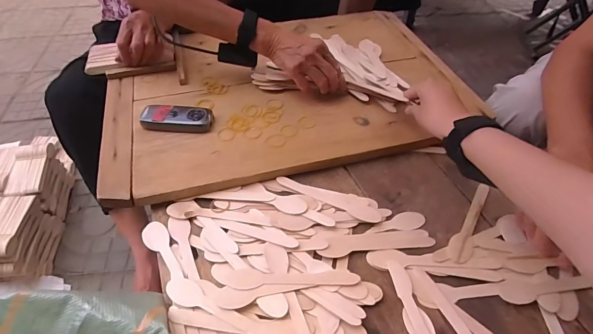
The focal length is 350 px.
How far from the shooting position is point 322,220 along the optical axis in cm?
46.8

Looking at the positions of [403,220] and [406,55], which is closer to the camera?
[403,220]

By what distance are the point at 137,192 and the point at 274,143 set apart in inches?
8.22

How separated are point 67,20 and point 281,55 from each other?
189.9cm

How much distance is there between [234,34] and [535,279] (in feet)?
1.818

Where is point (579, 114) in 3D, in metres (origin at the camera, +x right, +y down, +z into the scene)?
(0.401, -0.074, 0.507)

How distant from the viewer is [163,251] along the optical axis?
1.468 feet

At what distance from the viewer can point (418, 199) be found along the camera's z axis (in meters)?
0.517

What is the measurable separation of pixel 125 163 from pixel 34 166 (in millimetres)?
565

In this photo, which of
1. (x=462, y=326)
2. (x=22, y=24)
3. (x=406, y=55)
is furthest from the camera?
(x=22, y=24)

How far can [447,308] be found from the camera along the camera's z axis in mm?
405

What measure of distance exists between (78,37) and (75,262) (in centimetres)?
133.6

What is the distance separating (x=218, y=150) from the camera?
0.530m

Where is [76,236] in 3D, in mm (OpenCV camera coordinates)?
(-589, 187, 924)

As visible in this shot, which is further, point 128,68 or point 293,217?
point 128,68

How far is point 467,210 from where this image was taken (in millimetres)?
502

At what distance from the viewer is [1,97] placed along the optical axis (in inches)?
53.71

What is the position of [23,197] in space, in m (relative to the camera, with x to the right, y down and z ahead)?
(-0.654, 0.072, 0.822)

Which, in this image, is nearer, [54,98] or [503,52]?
[54,98]

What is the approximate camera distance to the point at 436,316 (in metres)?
0.401

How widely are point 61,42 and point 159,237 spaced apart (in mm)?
1695

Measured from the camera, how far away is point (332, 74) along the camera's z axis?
58.5 cm

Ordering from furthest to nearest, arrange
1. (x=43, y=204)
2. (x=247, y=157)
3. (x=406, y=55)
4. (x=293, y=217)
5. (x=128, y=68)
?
(x=43, y=204) → (x=406, y=55) → (x=128, y=68) → (x=247, y=157) → (x=293, y=217)
